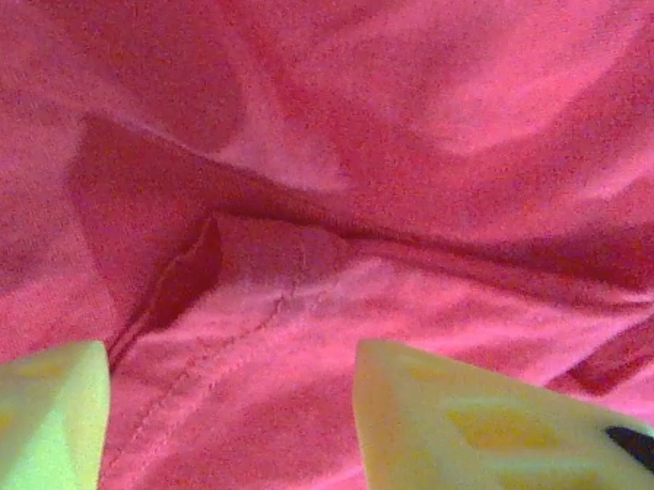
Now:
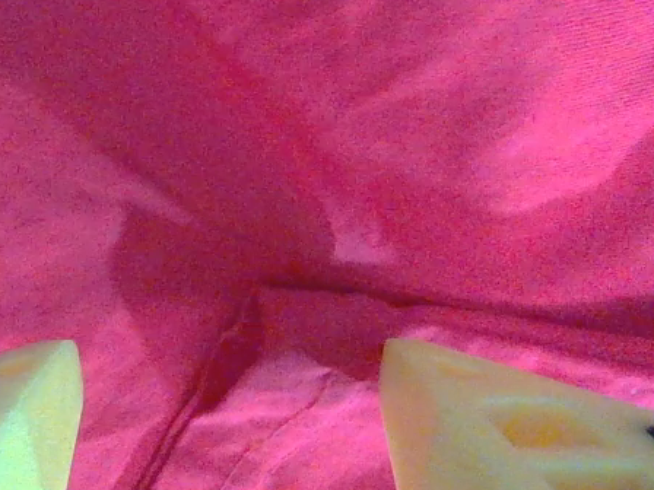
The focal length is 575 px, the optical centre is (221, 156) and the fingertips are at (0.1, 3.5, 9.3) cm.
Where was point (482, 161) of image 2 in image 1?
[438, 103]
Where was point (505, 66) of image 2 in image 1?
[474, 13]
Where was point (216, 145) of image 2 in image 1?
[189, 65]
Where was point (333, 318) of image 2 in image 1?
[289, 250]
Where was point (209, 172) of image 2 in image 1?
[178, 92]
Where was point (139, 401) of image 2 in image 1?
[89, 316]
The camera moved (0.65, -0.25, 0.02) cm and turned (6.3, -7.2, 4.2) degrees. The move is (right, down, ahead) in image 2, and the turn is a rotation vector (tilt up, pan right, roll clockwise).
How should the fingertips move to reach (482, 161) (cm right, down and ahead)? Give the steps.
Match in image 1: (438, 103)
Lens distortion: small
Corrected for the turn = (438, 103) rotated by (-6.3, 7.2, -4.2) degrees = (521, 146)
Parallax in x = 521 − 482 = 39 px
Pixels from centre = 521 − 221 = 300 px
Depth = (focal length × move right − pixels from centre × move ahead) / parallax = (575 × 0.65 − 300 × 0.02) / 39 = (373.75 − 6) / 39 = 367.75 / 39 = 9.4 cm
Right of the camera = (x − centre x) × depth / focal length = (482 − 221) × 9.4 / 575 = 4.3 cm
Down from the camera = (y − centre y) × depth / focal length = (161 − 156) × 9.4 / 575 = 0.1 cm
Offset = (right, down, depth) − fingertips = (4.3, 0.1, 9.4) − (0.1, 3.5, 9.3) = (4.2, -3.4, 0.1) cm
Would closing now pinch that exact spot? no
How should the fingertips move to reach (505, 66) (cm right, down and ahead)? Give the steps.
Match in image 1: (474, 13)
Lens distortion: small
Corrected for the turn = (474, 13) rotated by (-6.3, 7.2, -4.2) degrees = (549, 50)
Parallax in x = 549 − 505 = 44 px
Pixels from centre = 549 − 221 = 328 px
Depth = (focal length × move right − pixels from centre × move ahead) / parallax = (575 × 0.65 − 328 × 0.02) / 44 = (373.75 − 6.56) / 44 = 367.19 / 44 = 8.3 cm
Right of the camera = (x − centre x) × depth / focal length = (505 − 221) × 8.3 / 575 = 4.1 cm
Down from the camera = (y − centre y) × depth / focal length = (66 − 156) × 8.3 / 575 = -1.3 cm
Offset = (right, down, depth) − fingertips = (4.1, -1.3, 8.3) − (0.1, 3.5, 9.3) = (4.0, -4.8, -1.0) cm
Would closing now pinch that exact spot? no
